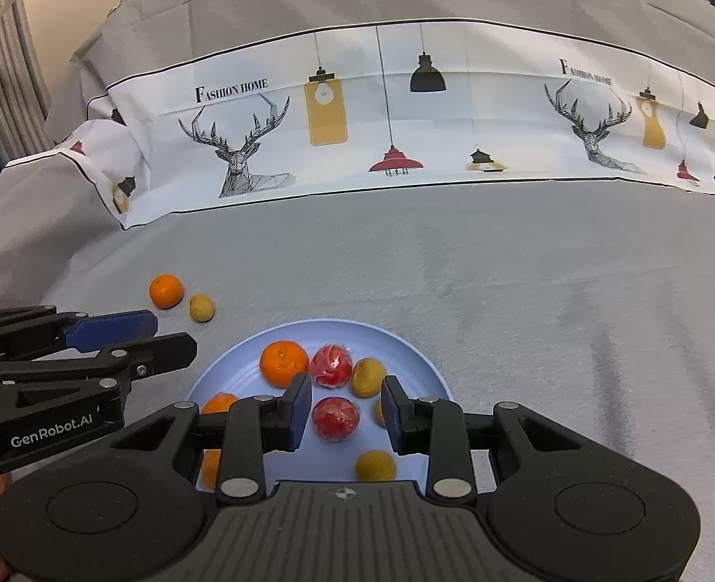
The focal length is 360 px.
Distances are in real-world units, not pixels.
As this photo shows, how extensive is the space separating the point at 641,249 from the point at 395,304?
321 mm

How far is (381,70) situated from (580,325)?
462 millimetres

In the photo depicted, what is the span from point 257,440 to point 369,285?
28.3 centimetres

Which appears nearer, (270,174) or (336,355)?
(336,355)

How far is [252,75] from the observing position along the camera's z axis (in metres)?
0.51

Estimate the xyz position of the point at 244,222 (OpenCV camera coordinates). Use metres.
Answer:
(-0.151, -0.092, 0.462)

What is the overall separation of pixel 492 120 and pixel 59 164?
67.5cm

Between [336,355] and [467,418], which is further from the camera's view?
[336,355]

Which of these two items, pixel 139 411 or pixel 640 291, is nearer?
pixel 139 411

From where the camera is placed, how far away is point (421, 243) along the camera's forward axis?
1.274ft

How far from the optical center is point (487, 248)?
1.216ft

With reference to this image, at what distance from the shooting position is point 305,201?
48.1 centimetres

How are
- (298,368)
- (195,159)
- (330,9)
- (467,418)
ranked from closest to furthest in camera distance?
(467,418), (298,368), (330,9), (195,159)

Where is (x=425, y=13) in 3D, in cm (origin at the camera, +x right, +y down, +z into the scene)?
(10.9, -43.3, 43.7)

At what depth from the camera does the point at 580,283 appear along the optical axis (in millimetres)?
318

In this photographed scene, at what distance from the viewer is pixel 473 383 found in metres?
0.26

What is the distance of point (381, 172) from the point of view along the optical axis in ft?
1.69

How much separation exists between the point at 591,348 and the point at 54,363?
360mm

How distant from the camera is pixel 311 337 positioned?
29.1 centimetres

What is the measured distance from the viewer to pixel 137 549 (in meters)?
0.04

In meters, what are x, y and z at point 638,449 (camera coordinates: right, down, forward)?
(0.210, 0.115, 0.187)

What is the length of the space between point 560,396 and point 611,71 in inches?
23.20

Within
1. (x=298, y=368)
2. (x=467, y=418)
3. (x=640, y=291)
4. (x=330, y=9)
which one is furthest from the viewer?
(x=330, y=9)
